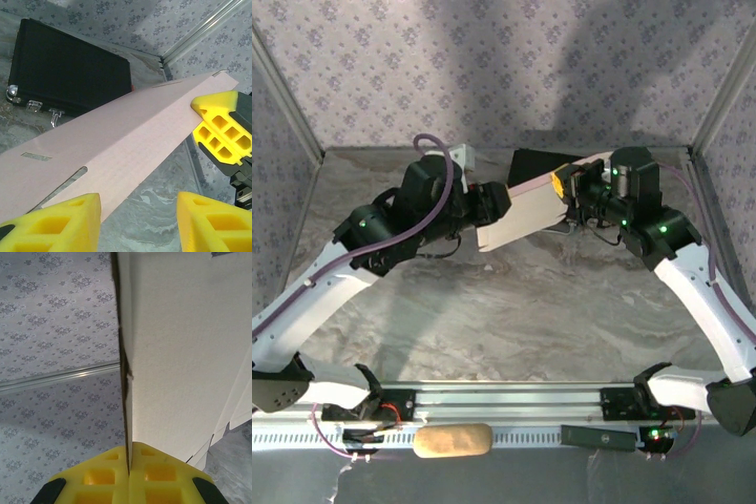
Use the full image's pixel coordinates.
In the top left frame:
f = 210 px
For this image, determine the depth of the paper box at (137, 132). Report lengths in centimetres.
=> 14.3
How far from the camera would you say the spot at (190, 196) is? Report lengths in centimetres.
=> 8.2
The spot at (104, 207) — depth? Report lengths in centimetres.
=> 10.5
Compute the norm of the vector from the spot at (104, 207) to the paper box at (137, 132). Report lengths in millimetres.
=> 56
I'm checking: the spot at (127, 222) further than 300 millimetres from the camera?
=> Yep.
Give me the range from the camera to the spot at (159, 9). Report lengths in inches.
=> 25.4
